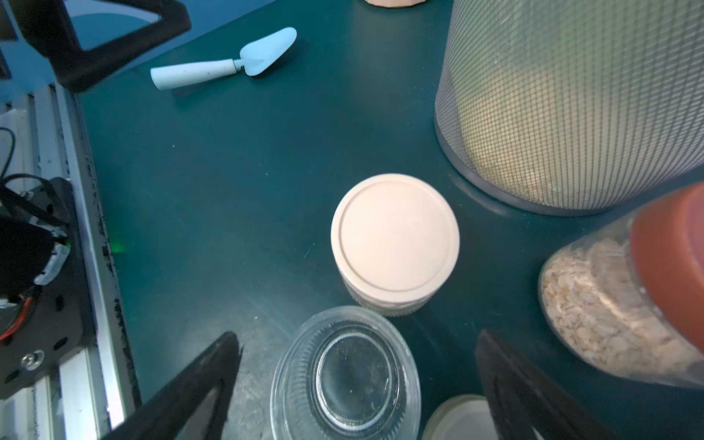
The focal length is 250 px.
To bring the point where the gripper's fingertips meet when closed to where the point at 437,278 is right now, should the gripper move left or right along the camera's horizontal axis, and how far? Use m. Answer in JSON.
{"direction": "right", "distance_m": 0.049}

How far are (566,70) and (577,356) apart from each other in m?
0.186

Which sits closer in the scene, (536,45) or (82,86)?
(82,86)

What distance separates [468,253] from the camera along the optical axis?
0.732ft

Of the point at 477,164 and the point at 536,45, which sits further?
the point at 477,164

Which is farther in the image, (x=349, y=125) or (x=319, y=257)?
(x=349, y=125)

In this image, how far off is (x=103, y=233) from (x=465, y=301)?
1.193 feet

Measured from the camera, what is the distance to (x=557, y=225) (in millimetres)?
229

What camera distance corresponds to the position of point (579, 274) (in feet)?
0.562

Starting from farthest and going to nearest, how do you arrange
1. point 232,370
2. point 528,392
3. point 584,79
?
1. point 584,79
2. point 232,370
3. point 528,392

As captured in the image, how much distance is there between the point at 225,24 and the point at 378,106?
0.343 m

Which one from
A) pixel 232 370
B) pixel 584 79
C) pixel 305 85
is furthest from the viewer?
pixel 305 85

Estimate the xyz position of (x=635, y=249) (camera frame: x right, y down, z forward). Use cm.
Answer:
(14.7, 2.1, 12.8)

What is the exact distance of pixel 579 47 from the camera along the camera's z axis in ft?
0.442

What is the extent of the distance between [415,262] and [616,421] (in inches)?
6.80

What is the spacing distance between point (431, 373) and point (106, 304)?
0.936ft

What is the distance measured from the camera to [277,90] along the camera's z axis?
34.2cm

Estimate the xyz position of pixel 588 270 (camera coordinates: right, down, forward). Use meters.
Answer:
(0.158, 0.040, 0.165)

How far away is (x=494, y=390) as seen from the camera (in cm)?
8.6

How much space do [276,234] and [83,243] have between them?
196 mm

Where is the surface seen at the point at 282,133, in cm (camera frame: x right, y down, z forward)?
(-8.6, -8.4, 30.4)

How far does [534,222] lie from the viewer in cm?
23.2

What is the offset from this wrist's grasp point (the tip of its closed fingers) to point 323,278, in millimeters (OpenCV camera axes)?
(-27, 9, 126)

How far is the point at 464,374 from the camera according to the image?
0.597 feet

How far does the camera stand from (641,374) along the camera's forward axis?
0.148 meters

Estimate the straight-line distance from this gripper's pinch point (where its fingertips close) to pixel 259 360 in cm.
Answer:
13.9

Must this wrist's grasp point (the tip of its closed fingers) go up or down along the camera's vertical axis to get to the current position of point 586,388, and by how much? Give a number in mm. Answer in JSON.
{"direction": "down", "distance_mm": 69}
